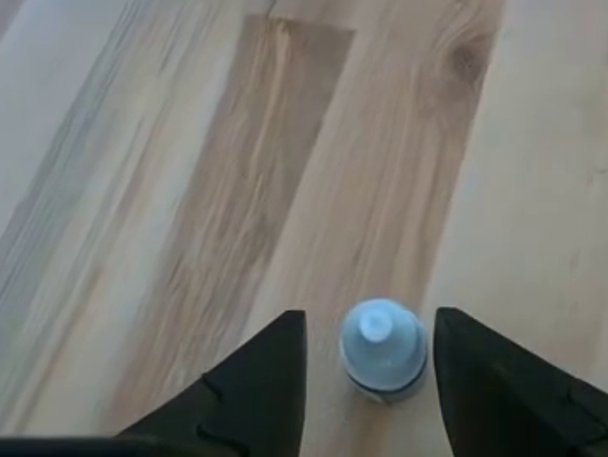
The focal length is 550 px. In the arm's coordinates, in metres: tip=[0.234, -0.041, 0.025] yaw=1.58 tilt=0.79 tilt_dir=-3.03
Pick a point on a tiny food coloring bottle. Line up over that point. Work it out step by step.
Tiny food coloring bottle: at (384, 357)
Spot straight below the gripper: (375, 345)
Error right in the image ~ 0.002 m
Error up in the image ~ -0.002 m
Image right, in the arm's axes = (cos(yaw), sin(yaw)) = (cos(1.58), sin(1.58)) = (-0.009, 1.000)
Image up, in the arm's axes = (-sin(yaw), cos(yaw)) = (-1.000, -0.009)
Move = error right * image right + error up * image up = 0.002 * (-0.009, 1.000) + (-0.002) * (-1.000, -0.009) = (0.002, 0.002) m
New position = tip + move = (0.234, -0.041) + (0.002, 0.002) = (0.236, -0.039) m
Distance to move = sqrt(0.002**2 + 0.002**2) = 0.003 m
Lined up already (within 0.02 m)? 0.003 < 0.02, so yes
